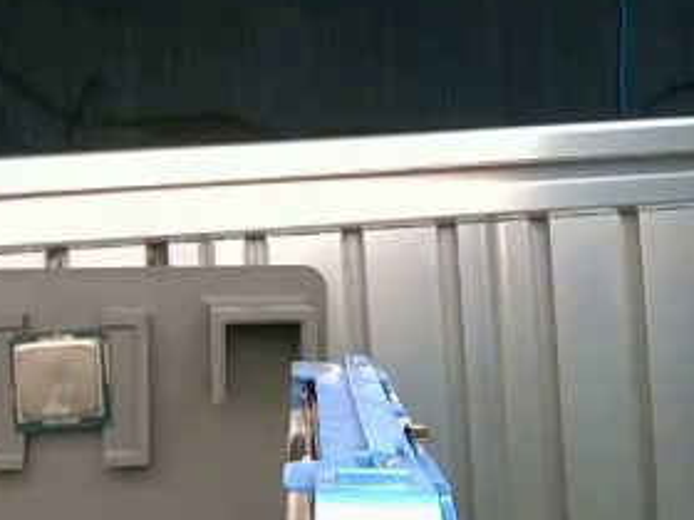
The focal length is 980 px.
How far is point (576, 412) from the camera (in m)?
0.411
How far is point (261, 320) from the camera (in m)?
0.376
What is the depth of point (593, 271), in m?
0.415
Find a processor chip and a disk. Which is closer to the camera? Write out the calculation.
Processor chip: pixel (55, 380), depth ~ 37.4 cm
Disk: pixel (363, 446), depth ~ 16.0 cm
Comparison: 16.0 < 37.4
Answer: disk
